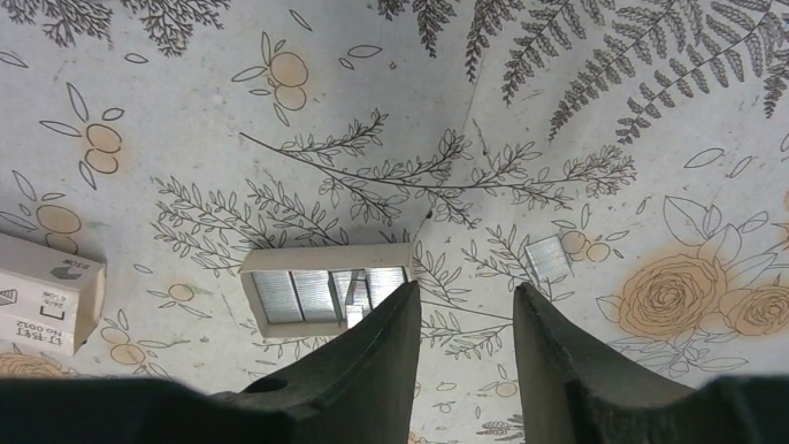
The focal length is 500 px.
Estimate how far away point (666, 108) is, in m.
0.149
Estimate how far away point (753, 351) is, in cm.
20.7
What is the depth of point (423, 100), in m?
0.145
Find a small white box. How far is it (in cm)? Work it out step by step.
Position in the image: (38, 283)
Endpoints: (19, 341), (45, 247)
Apparent span = √((45 - 19)² + (341 - 247)²) = 98 px
Physical span ≈ 3.3 cm
Depth = focal length · physical span / apparent span = 500 · 3.3 / 98 = 16.8 cm
